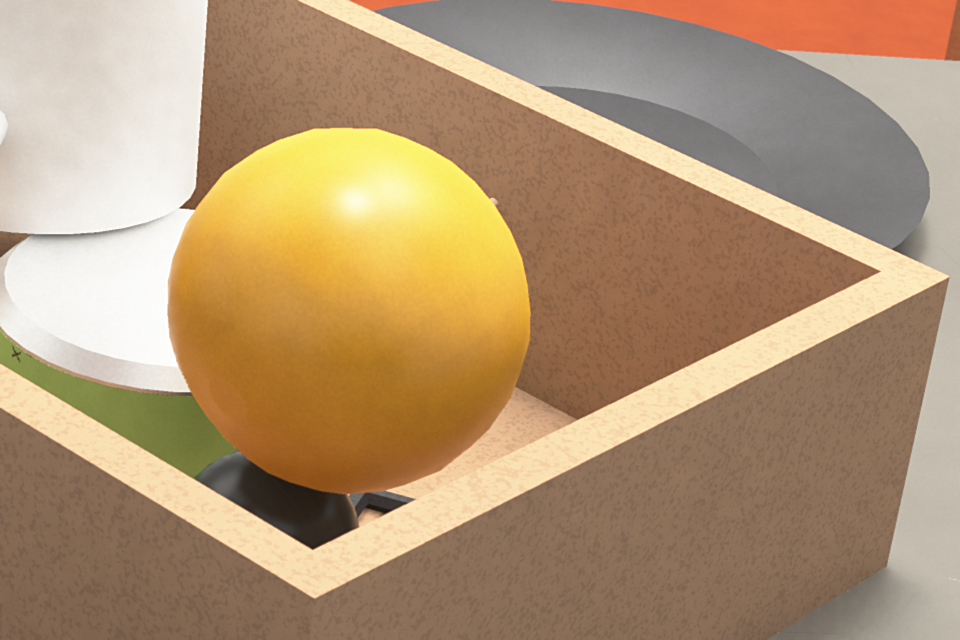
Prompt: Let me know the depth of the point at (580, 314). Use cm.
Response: 72.8

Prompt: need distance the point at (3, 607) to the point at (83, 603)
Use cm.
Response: 2.5

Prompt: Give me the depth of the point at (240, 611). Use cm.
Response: 54.1

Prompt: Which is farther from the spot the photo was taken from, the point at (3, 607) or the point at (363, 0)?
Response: point at (363, 0)

